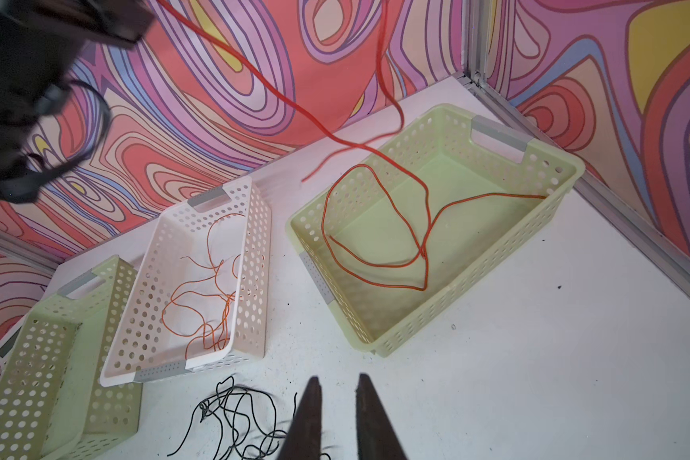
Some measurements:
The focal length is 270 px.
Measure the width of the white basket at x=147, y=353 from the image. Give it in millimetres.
225mm

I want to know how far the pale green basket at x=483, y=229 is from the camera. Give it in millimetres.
356mm

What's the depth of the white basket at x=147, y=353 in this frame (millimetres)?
416mm

